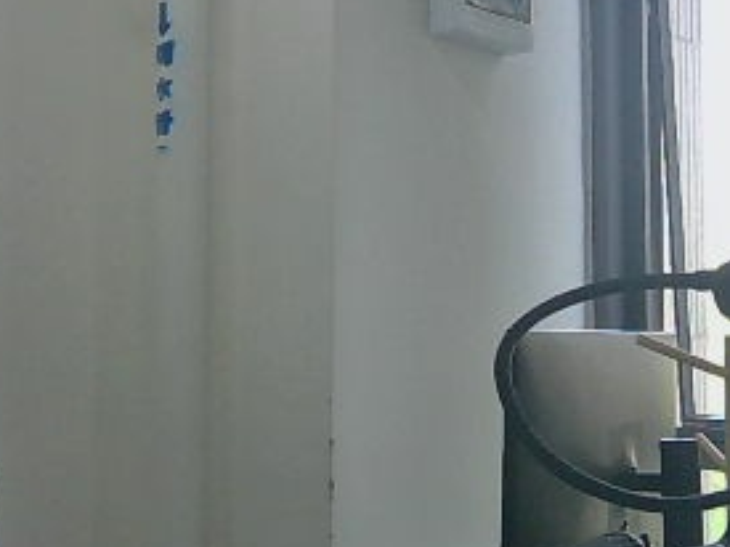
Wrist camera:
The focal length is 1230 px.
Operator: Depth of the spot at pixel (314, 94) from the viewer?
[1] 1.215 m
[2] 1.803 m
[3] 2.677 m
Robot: [3] 2.677 m
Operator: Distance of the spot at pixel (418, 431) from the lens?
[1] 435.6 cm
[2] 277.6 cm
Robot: [2] 277.6 cm
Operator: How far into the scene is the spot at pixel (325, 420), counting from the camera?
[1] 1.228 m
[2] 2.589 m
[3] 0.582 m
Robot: [2] 2.589 m
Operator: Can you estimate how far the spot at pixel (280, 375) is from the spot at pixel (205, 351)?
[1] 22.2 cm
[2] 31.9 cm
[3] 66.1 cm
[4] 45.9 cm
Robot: [1] 22.2 cm
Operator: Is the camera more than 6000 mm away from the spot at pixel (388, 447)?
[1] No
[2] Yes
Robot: [1] No
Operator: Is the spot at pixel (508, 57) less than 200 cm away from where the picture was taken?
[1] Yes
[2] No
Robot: [2] No
